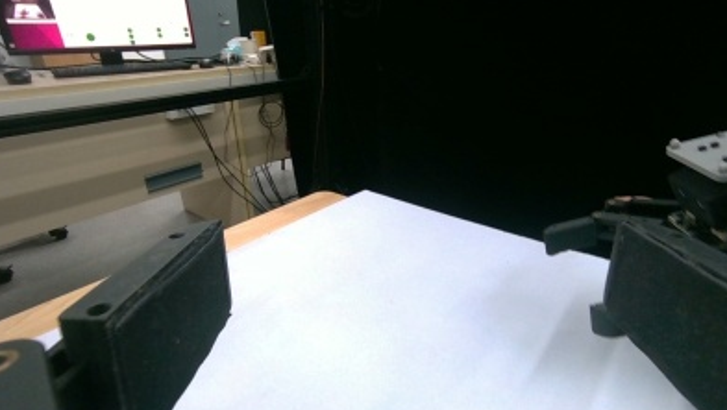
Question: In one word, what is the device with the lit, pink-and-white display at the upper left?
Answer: Monitor

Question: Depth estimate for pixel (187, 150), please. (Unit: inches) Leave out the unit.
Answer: 58.7

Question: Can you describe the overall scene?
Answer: Two dark gripper jaws frame a wooden-edged table covered by a plain white surface, with nothing lying between them. Behind it is a black backdrop, and to the left is a desk with computer equipment and hanging cables.

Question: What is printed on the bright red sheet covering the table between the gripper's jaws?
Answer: The sheet on the table is white, not red, and nothing is visibly printed on it.

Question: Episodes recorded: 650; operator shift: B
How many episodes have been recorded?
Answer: 650 episodes

